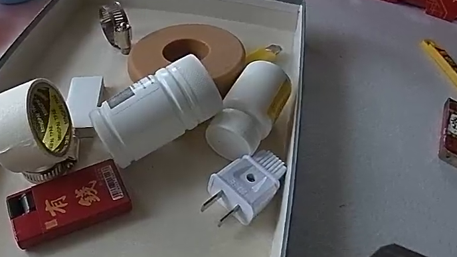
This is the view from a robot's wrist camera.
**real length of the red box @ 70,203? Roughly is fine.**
roughly 7 centimeters

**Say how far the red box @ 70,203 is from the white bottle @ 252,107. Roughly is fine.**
roughly 12 centimeters

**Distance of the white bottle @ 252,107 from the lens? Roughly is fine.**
roughly 23 centimeters

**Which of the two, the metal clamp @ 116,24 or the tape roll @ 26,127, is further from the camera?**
the metal clamp

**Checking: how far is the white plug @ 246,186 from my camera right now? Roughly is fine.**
roughly 22 centimeters

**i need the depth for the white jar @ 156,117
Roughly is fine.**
roughly 22 centimeters

